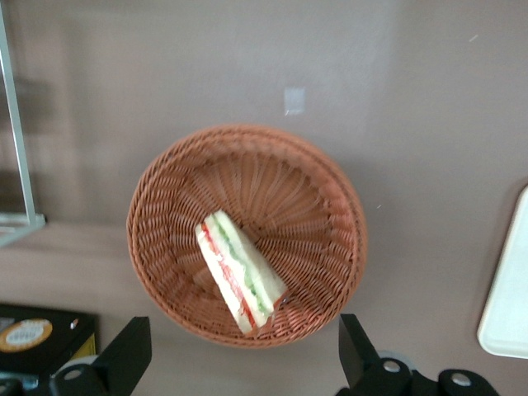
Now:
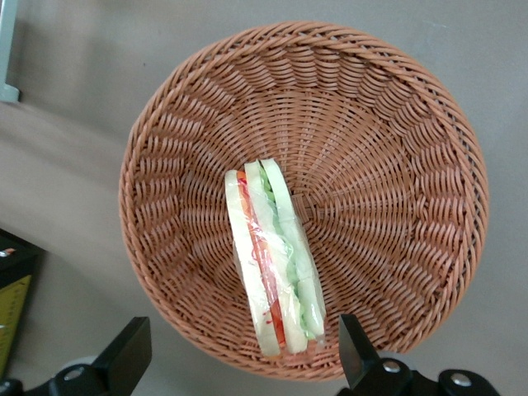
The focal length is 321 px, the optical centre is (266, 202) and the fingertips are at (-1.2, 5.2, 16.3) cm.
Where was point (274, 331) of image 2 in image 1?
[247, 318]
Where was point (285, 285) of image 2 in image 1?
[246, 289]
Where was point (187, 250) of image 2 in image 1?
[190, 282]
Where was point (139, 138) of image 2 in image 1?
[132, 227]
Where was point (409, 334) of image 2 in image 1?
[333, 305]
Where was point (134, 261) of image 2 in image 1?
[158, 302]
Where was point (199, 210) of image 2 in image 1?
[188, 255]
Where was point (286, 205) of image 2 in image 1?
[235, 239]
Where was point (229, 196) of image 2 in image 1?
[200, 243]
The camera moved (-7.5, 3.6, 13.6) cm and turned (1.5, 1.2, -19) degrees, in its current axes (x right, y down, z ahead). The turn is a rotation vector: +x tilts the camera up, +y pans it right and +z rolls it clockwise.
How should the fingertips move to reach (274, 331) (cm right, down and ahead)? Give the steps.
Match in image 1: (247, 318)
Lens distortion: small
Without the rotation = (247, 318) rotated by (-1.5, -1.2, 19) degrees = (202, 314)
Parallax in x = 202 − 274 = -72 px
Pixels from centre = 202 − 266 = -64 px
Depth = (focal length × move right − pixels from centre × move ahead) ÷ parallax = (321 × (-7.5) − (-64) × 13.6) ÷ (-72) = (-2407.5 − (-870.4)) ÷ (-72) = -1537.1 ÷ (-72) = 21.3 cm
Right of the camera = (x − centre x) × depth ÷ focal length = (274 − 266) × 21.3 ÷ 321 = 0.5 cm
Down from the camera = (y − centre y) × depth ÷ focal length = (331 − 202) × 21.3 ÷ 321 = 8.6 cm
Offset = (right, down, depth) − fingertips = (0.5, 8.6, 21.3) − (-1.2, 5.2, 16.3) = (1.7, 3.4, 5.0) cm
Between the fingers? no
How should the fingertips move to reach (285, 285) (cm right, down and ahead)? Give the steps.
Match in image 1: (246, 289)
Lens distortion: small
Without the rotation = (246, 289) rotated by (-1.5, -1.2, 19) degrees = (210, 286)
Parallax in x = 210 − 285 = -75 px
Pixels from centre = 210 − 266 = -56 px
Depth = (focal length × move right − pixels from centre × move ahead) ÷ parallax = (321 × (-7.5) − (-56) × 13.6) ÷ (-75) = (-2407.5 − (-761.6)) ÷ (-75) = -1645.9 ÷ (-75) = 21.9 cm
Right of the camera = (x − centre x) × depth ÷ focal length = (285 − 266) × 21.9 ÷ 321 = 1.3 cm
Down from the camera = (y − centre y) × depth ÷ focal length = (285 − 202) × 21.9 ÷ 321 = 5.7 cm
Offset = (right, down, depth) − fingertips = (1.3, 5.7, 21.9) − (-1.2, 5.2, 16.3) = (2.5, 0.5, 5.6) cm
Between the fingers? no
